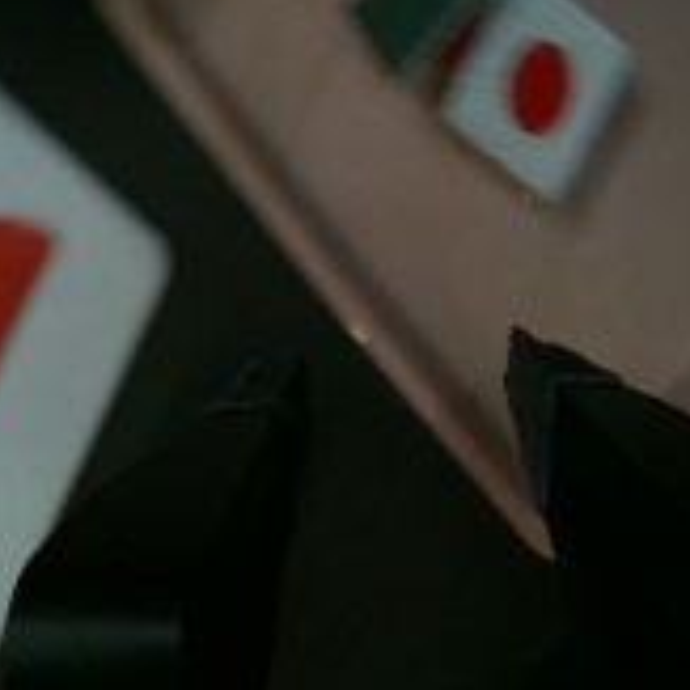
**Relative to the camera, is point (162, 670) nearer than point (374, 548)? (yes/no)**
Yes.

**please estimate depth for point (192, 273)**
Approximately 0.248 meters.

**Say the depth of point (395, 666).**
Approximately 0.257 meters.

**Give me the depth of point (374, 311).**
Approximately 0.235 meters.

